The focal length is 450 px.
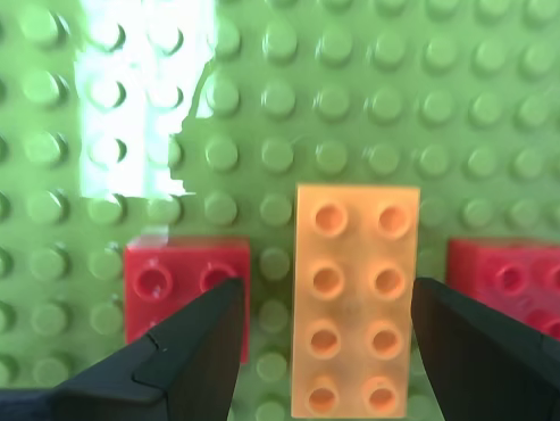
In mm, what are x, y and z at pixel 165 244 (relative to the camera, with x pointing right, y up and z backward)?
(-31, -9, -124)

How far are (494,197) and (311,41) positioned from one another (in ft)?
0.247

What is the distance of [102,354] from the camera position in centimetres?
13.7

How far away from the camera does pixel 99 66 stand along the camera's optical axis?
0.415 feet

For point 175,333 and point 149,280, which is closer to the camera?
point 175,333

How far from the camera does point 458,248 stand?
0.137 m

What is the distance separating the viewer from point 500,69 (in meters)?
0.136

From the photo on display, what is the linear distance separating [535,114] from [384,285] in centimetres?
7.5

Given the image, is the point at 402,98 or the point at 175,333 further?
the point at 402,98

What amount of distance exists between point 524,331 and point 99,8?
0.423 ft

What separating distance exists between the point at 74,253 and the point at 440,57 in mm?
123

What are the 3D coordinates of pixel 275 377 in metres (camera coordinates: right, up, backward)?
(-0.001, -0.053, -0.142)

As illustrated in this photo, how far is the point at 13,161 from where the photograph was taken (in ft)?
0.420

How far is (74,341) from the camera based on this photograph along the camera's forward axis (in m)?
0.136

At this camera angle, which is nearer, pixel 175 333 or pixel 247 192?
pixel 175 333

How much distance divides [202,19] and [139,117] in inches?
1.30

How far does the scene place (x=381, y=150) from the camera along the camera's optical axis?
136 millimetres

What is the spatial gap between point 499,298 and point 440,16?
0.280ft

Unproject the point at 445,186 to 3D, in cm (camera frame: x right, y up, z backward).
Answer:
(5.2, 0.8, -13.9)

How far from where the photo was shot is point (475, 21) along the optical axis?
134 millimetres

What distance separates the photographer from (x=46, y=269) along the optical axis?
0.432 ft
